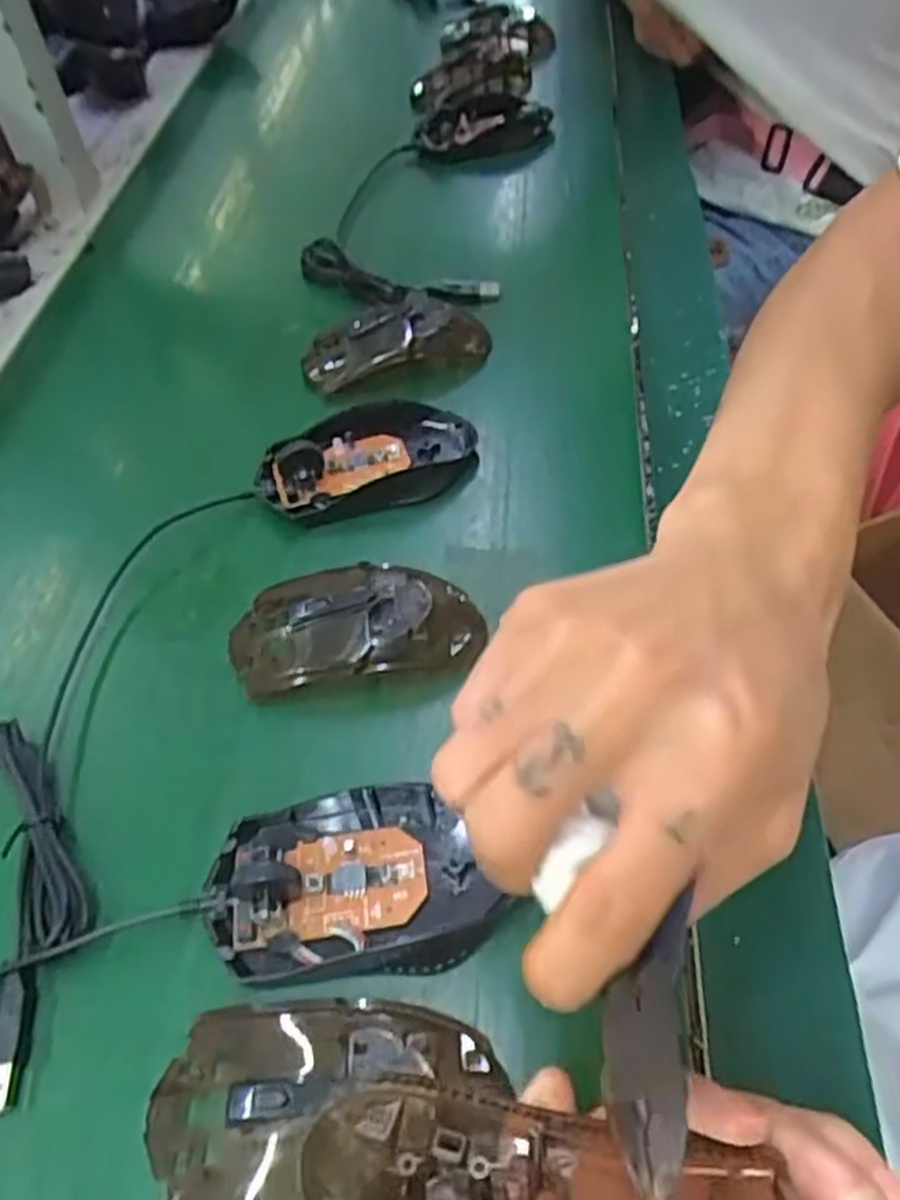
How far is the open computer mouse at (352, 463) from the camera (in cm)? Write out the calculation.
Edge pixels: (253, 486), (478, 436)
Real span ≈ 12.1 cm
Span in pixels = √((478 - 253)² + (486 - 436)²) = 230 px
Focal length ≈ 860 px
Depth = focal length · real span / span in pixels = 860 · 12.1 / 230 = 45.2 cm
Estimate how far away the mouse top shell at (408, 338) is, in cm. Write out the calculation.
Edge pixels: (301, 367), (487, 328)
Real span ≈ 11.2 cm
Span in pixels = √((487 - 301)² + (367 - 328)²) = 190 px
Depth = focal length · real span / span in pixels = 860 · 11.2 / 190 = 50.7 cm
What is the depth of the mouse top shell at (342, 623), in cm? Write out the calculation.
Edge pixels: (227, 653), (483, 615)
Real span ≈ 11.3 cm
Span in pixels = √((483 - 227)² + (653 - 615)²) = 259 px
Depth = focal length · real span / span in pixels = 860 · 11.3 / 259 = 37.5 cm
